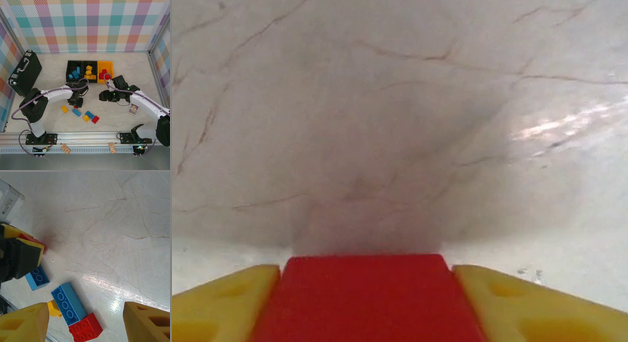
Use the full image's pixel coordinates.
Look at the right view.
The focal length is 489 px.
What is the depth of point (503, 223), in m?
0.102
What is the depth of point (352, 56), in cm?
8.9
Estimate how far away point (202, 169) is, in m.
0.097
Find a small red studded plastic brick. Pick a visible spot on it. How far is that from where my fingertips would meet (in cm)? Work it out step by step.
Where the fingertips would meet: at (365, 292), depth ≈ 9.3 cm
Small red studded plastic brick: at (367, 330), depth ≈ 6.8 cm
Ahead = object depth − fingertip depth = 6.8 − 9.3 = -2.5 cm
Right of the fingertips ≈ 0.0 cm
Down from the fingertips ≈ -0.4 cm
Straight-line distance = √(ahead² + right² + down²) = √((-2.5)² + 0.0² + (-0.4)²) = 2.5 cm
